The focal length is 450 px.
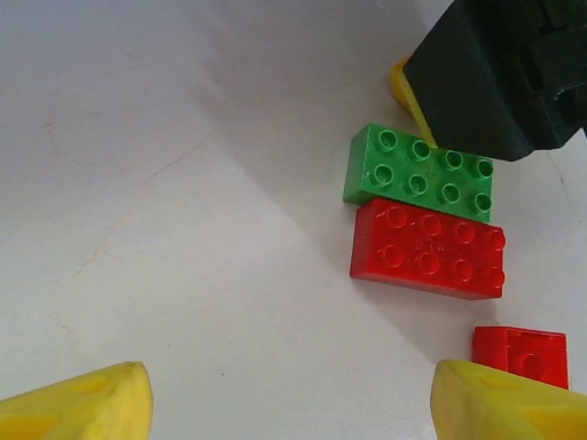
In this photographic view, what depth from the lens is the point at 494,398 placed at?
0.074 m

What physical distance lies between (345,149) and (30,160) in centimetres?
13.2

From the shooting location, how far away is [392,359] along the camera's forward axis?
0.636 feet

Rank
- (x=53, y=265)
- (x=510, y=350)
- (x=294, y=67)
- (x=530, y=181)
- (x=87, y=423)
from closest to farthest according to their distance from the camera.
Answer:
(x=87, y=423) → (x=53, y=265) → (x=510, y=350) → (x=294, y=67) → (x=530, y=181)

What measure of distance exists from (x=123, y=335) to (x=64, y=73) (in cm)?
10.9

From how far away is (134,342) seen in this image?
6.57 inches

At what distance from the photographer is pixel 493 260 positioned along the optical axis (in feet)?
0.639

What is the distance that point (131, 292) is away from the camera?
0.170 m

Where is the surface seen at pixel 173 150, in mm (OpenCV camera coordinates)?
(-50, -29, 187)

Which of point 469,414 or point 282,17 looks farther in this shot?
point 282,17

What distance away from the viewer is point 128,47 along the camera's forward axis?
0.629 feet

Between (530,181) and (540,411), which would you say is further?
(530,181)

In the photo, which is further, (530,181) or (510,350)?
(530,181)

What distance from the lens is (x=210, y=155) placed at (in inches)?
7.53

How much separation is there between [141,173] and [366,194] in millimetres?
93

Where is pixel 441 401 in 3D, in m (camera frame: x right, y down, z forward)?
(0.029, 0.036, 0.089)

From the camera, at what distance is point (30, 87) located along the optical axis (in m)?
0.177

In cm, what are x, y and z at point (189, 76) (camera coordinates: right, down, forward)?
(-4.6, -6.3, 19.7)

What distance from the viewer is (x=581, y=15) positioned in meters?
0.120

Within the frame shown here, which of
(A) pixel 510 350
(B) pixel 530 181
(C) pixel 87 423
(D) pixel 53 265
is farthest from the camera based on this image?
(B) pixel 530 181

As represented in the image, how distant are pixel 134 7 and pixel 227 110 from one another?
62 mm

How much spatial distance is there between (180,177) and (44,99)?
62 millimetres

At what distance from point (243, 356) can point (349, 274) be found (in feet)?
0.186
